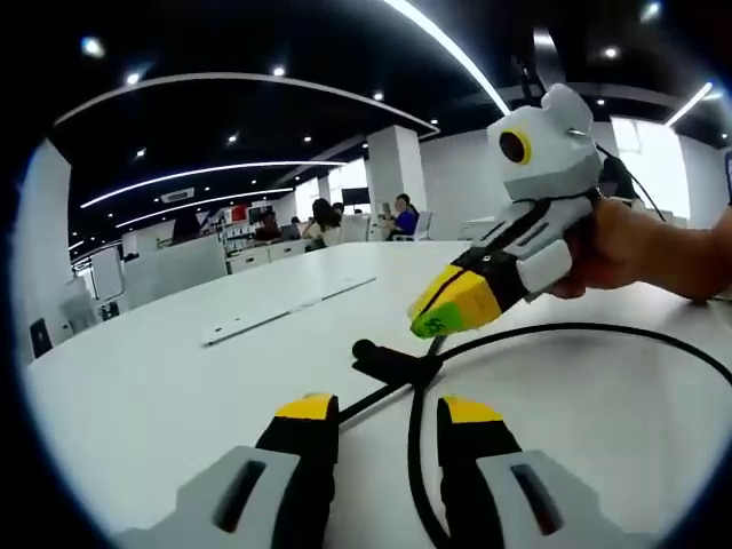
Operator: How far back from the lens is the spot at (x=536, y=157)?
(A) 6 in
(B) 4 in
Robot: (B)
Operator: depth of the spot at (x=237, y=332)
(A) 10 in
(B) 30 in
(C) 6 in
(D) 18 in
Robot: (A)
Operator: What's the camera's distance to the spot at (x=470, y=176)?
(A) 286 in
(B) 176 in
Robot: (B)
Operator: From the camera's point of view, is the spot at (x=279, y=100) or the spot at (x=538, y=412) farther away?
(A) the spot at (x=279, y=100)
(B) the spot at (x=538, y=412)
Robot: (A)
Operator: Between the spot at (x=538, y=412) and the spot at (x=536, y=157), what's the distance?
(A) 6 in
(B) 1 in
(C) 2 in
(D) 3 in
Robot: (A)
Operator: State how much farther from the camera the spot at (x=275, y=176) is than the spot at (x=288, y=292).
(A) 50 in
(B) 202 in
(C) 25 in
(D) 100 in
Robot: (B)
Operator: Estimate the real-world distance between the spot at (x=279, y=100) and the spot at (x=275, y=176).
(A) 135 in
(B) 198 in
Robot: (A)
